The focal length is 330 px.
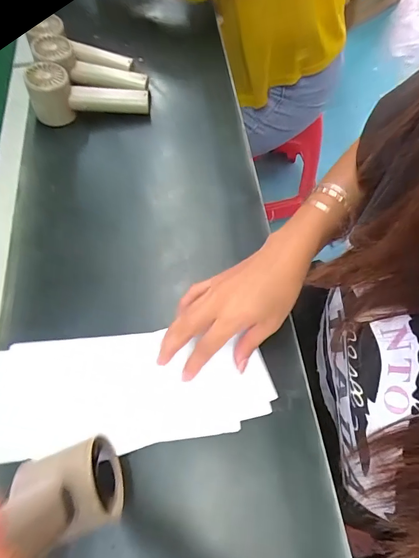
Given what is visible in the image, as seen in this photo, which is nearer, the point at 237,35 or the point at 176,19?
the point at 176,19

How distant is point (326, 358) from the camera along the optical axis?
1.099 feet

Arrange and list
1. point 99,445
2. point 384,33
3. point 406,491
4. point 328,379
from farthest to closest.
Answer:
point 384,33, point 328,379, point 99,445, point 406,491

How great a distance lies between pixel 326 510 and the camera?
0.938 ft

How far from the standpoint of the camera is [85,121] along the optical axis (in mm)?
484

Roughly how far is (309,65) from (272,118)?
0.772 feet

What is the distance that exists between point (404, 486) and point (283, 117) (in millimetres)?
744

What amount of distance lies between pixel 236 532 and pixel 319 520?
0.073m

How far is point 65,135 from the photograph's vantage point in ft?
1.584

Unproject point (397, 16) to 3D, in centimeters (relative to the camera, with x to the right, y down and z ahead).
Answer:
(90.6, -126.2, 160.4)

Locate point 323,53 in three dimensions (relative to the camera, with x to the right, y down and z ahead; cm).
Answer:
(27.6, -54.9, 81.0)

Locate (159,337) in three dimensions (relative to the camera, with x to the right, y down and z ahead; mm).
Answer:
(-52, 61, 345)

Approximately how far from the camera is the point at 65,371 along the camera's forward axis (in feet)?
1.114

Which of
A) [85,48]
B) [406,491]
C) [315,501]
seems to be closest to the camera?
[406,491]

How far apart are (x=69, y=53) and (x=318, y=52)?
0.611 m

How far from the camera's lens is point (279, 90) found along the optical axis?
0.697 meters

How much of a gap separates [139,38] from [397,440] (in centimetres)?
74.5

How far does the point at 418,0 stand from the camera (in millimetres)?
1665

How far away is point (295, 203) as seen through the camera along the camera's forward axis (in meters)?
1.129

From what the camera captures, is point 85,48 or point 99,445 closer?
point 99,445

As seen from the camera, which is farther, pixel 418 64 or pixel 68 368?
pixel 418 64

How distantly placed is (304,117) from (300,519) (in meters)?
0.765

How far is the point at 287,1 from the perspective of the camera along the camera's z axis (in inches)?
22.51
